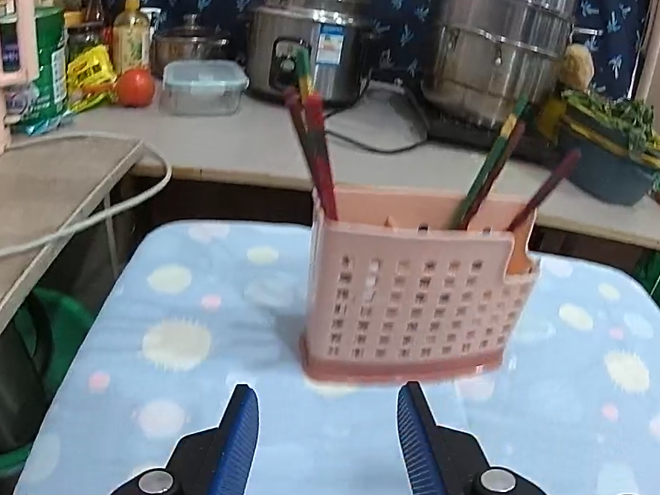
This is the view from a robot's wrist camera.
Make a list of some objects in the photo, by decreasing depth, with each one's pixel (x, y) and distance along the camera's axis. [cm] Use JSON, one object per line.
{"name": "yellow snack packet", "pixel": [91, 76], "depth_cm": 75.4}
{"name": "red tomato", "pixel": [134, 88], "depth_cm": 73.6}
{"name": "clear plastic container", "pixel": [210, 87], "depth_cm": 70.7}
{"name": "green can", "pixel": [47, 106], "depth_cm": 60.4}
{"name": "pink plastic basket", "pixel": [395, 294], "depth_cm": 32.4}

